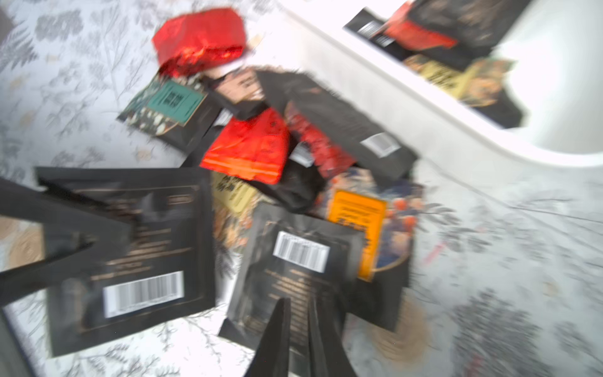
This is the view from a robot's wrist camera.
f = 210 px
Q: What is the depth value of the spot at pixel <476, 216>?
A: 0.155 metres
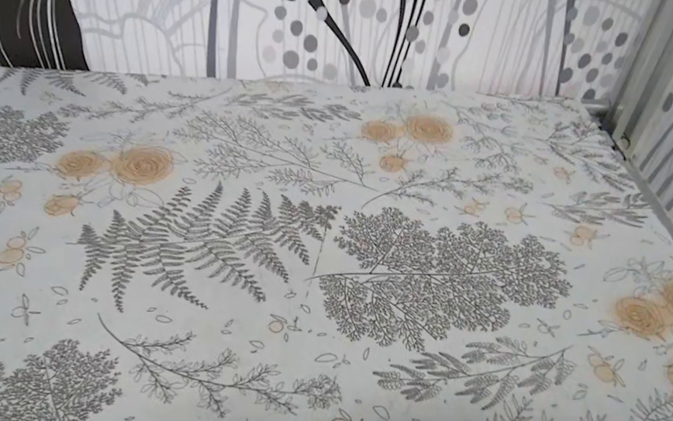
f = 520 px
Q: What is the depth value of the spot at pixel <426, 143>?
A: 0.406 metres
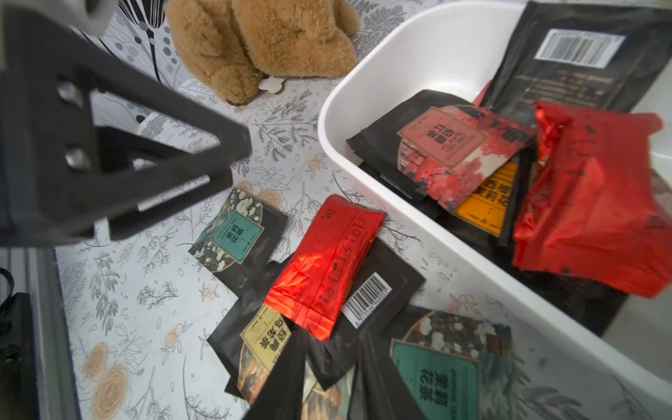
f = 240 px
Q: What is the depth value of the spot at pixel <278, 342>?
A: 0.170 metres
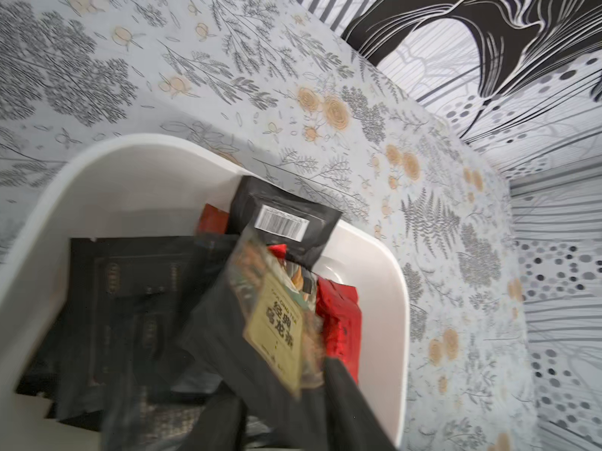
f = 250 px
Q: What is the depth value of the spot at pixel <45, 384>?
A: 0.117 metres
